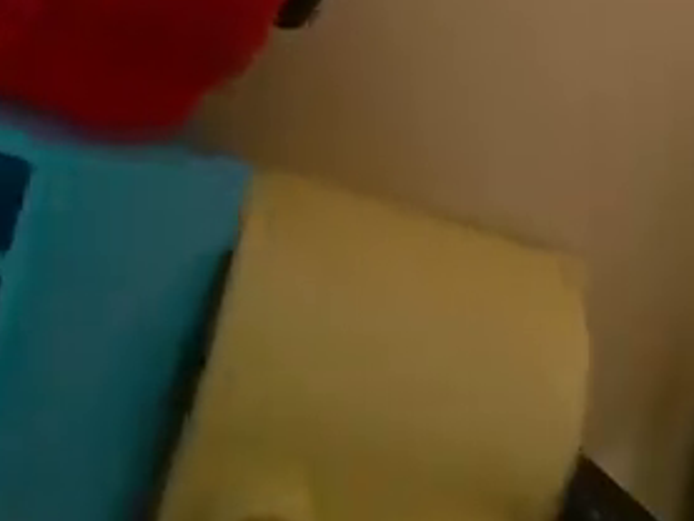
Operator: Depth of the blue block at pixel (x=106, y=309) from the viewer? (Unit: cm) Leave out the unit.
Robot: 6.0
Operator: camera to point (x=209, y=354) distance pls
(Unit: cm) Leave out the unit.
Robot: 7.2
Operator: point (x=559, y=402) further from lens than point (x=685, y=229)
(Y/N)
Robot: N
